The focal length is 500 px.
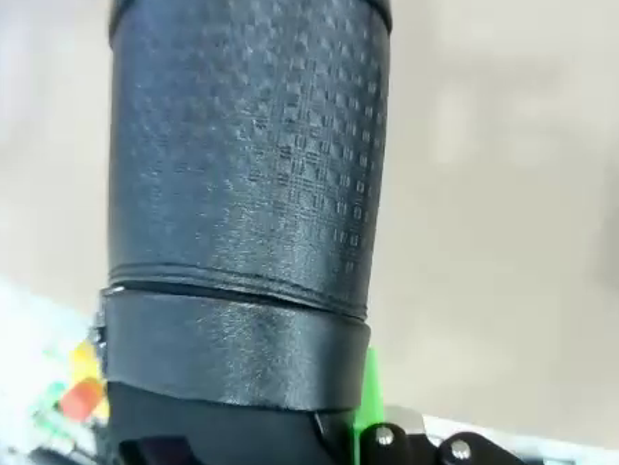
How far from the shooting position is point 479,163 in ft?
0.918

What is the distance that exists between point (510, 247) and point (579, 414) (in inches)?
5.68

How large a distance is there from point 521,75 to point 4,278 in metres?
0.432

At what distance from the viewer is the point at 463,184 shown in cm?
28.6

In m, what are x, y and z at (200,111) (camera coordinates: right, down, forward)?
(-0.020, -0.022, 0.090)

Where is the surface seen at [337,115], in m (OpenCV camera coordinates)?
(0.005, -0.023, 0.096)

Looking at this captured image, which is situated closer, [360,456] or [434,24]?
[360,456]

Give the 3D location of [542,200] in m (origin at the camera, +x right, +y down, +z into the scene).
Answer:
(0.139, -0.019, 0.277)

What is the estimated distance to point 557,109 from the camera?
10.25 inches

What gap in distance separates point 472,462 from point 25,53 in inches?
15.29

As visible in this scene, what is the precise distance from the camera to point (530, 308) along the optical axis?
297 mm

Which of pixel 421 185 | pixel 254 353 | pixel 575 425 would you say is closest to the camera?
pixel 254 353

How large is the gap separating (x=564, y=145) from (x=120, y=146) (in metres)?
0.254

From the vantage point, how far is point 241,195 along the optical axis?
0.293 ft

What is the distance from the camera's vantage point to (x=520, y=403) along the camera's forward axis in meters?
0.317

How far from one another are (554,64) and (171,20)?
240mm

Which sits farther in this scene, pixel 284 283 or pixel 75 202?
pixel 75 202

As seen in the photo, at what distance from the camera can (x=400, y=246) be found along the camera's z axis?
305 millimetres

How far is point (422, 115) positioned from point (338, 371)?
21.7cm

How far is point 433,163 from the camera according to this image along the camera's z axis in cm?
28.6

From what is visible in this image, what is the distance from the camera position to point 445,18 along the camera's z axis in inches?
10.27

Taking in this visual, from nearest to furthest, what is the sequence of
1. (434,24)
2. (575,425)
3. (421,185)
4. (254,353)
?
(254,353)
(434,24)
(421,185)
(575,425)

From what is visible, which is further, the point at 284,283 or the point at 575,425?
the point at 575,425
